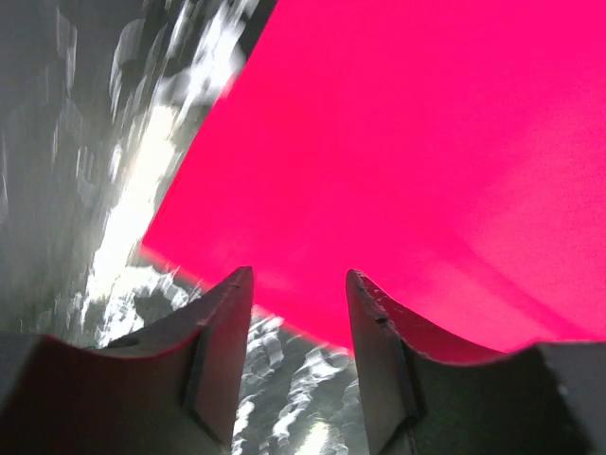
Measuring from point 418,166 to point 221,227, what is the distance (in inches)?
5.01

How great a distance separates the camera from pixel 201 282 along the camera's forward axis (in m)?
0.23

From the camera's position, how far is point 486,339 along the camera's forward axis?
0.895 feet

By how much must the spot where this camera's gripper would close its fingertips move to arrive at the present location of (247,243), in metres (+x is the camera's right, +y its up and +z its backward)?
(-0.033, 0.012, -0.081)

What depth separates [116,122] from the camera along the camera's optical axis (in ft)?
0.66

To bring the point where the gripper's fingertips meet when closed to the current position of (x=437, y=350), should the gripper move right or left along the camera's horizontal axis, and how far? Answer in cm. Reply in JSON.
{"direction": "right", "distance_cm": 2.7}

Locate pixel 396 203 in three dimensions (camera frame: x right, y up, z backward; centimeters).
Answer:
(5.8, 1.8, -23.4)

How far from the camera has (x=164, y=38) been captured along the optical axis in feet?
0.63

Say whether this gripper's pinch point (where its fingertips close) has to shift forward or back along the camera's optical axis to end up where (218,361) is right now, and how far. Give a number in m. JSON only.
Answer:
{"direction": "back", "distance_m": 0.056}

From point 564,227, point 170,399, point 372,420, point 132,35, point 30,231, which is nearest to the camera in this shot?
point 170,399

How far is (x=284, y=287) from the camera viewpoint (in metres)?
0.24

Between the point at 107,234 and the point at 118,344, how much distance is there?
16.7 cm

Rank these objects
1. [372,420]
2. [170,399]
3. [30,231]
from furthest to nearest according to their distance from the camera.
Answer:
[30,231] > [372,420] > [170,399]

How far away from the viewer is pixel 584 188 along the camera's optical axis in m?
0.25

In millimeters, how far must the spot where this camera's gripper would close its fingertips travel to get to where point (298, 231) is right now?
85

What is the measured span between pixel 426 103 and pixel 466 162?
46 mm

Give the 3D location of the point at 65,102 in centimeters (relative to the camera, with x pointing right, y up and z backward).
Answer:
(-12.7, 6.8, -19.4)

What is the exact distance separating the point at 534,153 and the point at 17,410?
27.3cm

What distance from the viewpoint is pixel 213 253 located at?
0.751 ft

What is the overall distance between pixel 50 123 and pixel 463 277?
10.63 inches

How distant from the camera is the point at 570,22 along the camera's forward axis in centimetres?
21.0

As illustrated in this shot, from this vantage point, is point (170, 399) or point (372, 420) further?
point (372, 420)

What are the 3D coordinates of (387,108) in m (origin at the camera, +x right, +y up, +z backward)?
(0.048, 0.071, -0.214)

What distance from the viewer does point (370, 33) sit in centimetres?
20.1

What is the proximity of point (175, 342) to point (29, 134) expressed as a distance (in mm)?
188

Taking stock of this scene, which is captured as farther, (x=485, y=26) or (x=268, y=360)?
(x=268, y=360)
